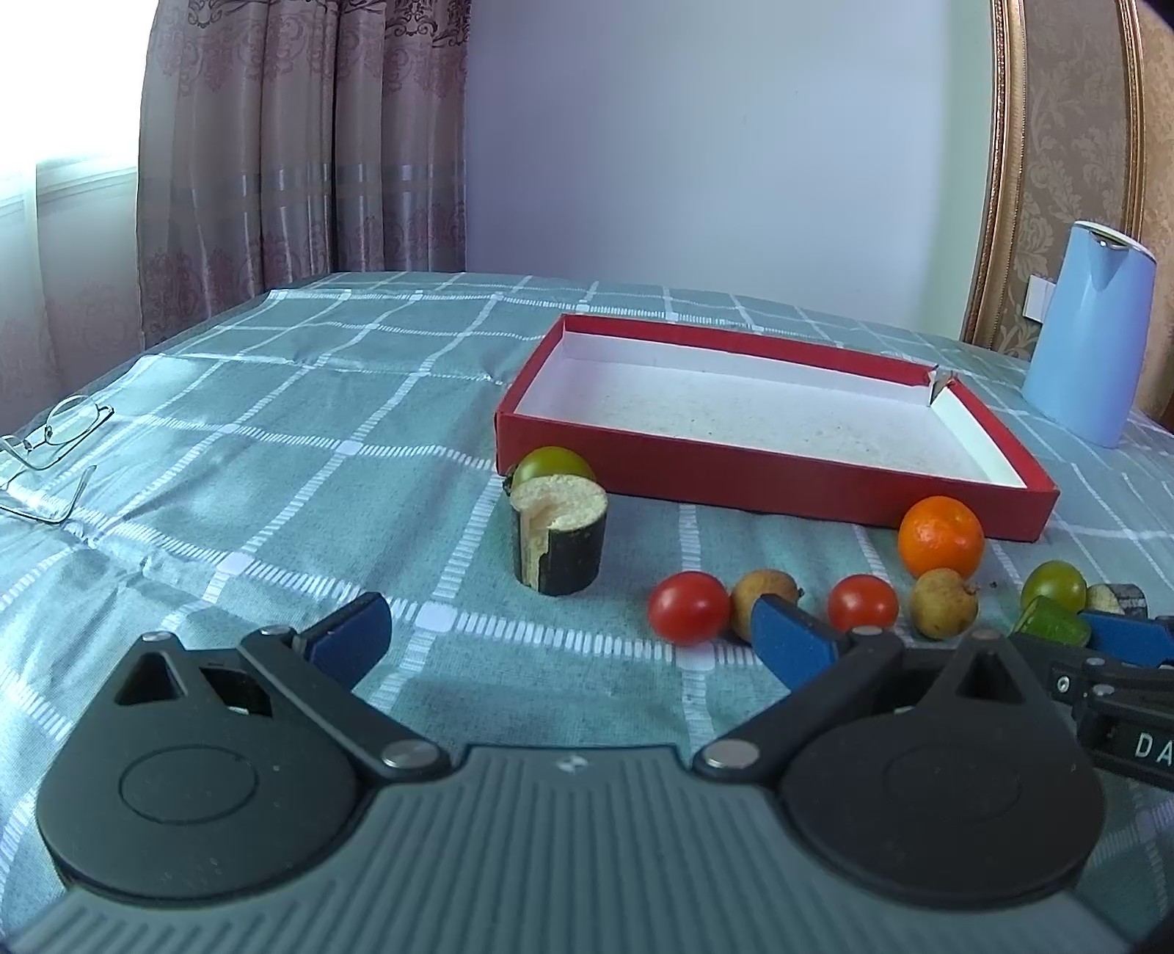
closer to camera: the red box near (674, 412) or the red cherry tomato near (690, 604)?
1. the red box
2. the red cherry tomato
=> 2
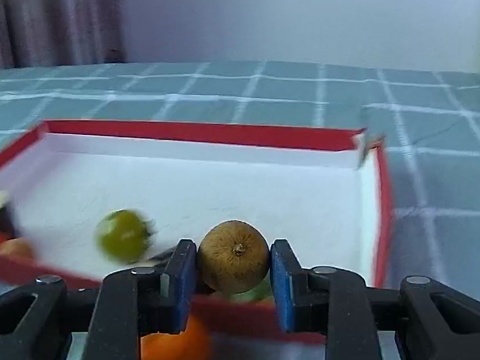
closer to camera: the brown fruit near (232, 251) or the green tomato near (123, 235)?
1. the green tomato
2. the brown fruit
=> 2
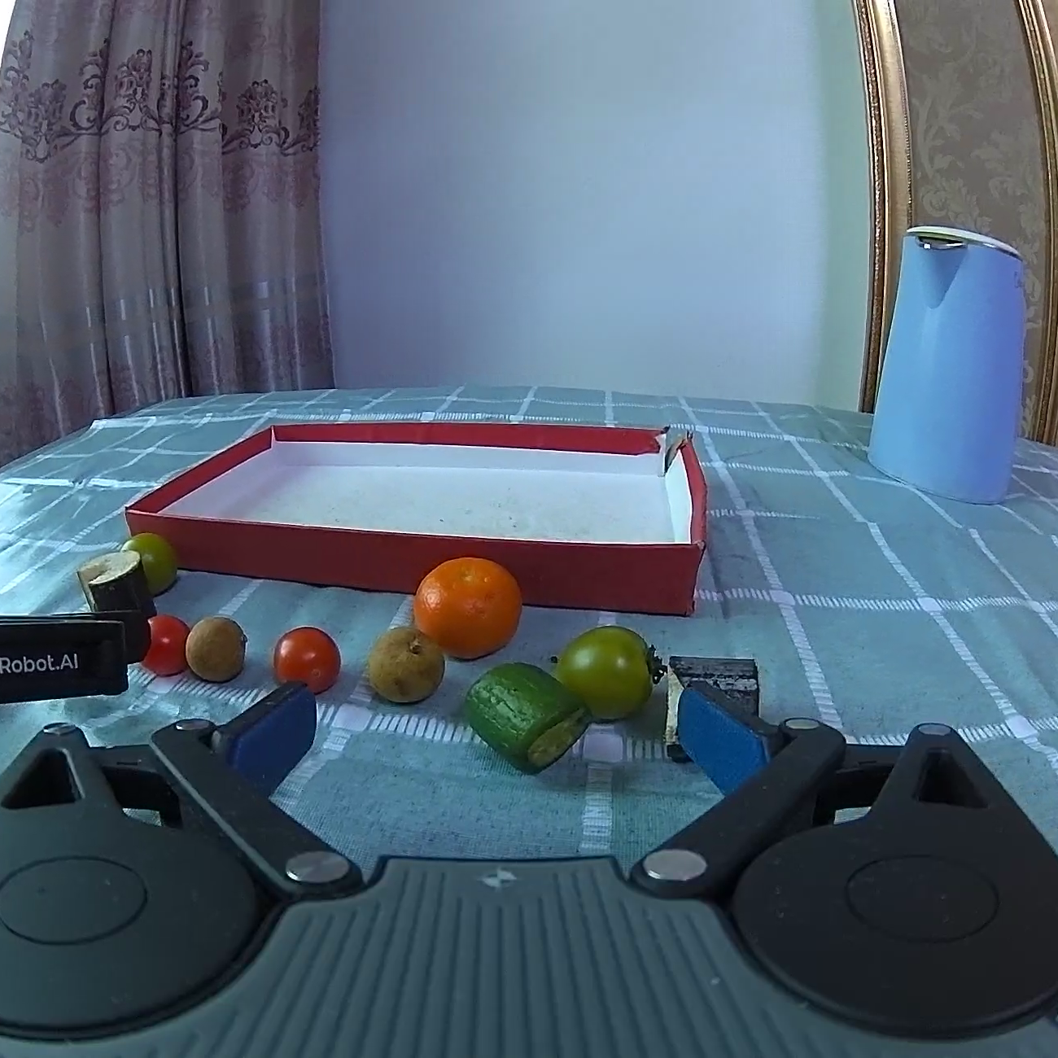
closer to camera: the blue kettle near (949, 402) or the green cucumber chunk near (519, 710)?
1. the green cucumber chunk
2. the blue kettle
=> 1
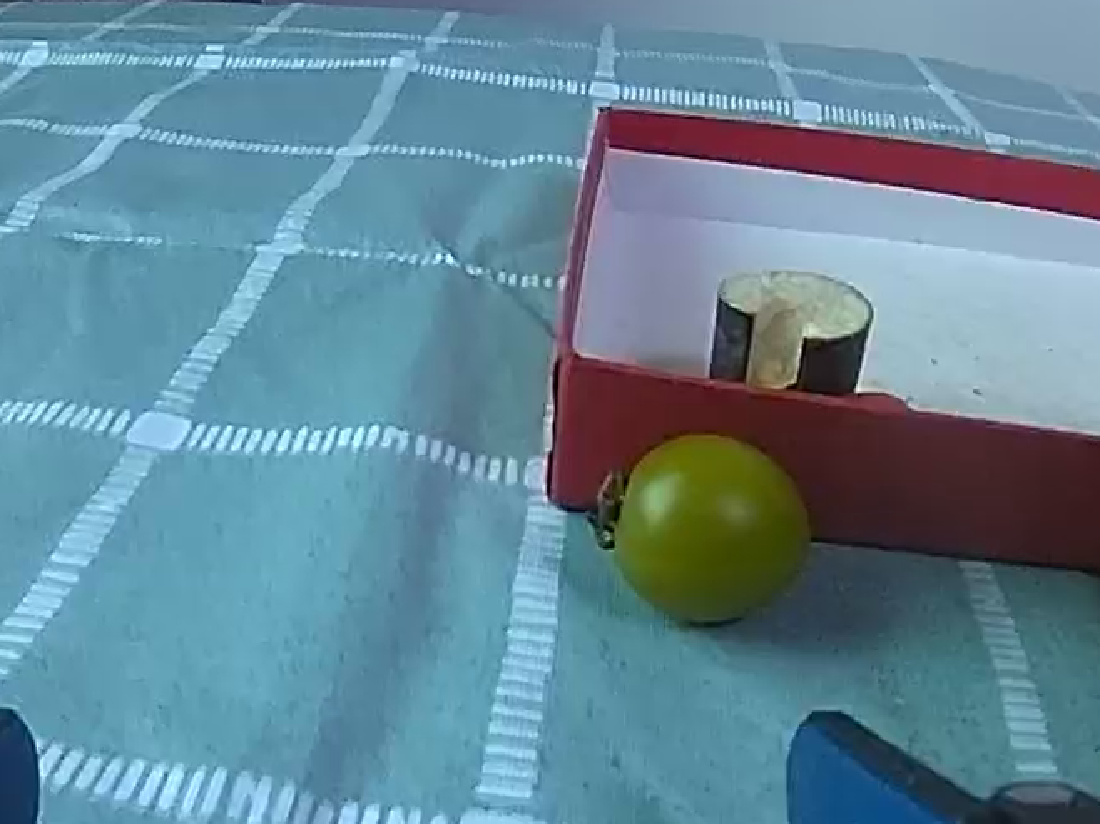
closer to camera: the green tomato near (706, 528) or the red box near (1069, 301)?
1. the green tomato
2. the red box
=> 1
